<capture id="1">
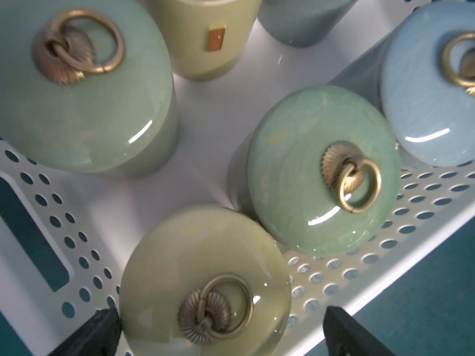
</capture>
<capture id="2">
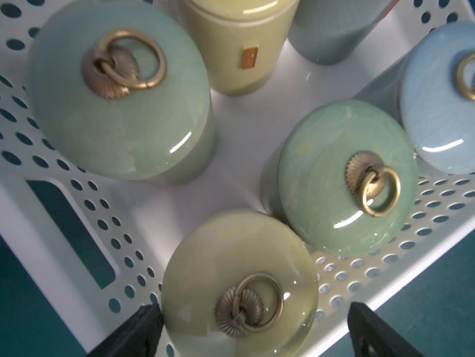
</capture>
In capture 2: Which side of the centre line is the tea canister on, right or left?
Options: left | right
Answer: left
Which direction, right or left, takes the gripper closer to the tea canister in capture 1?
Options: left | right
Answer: left
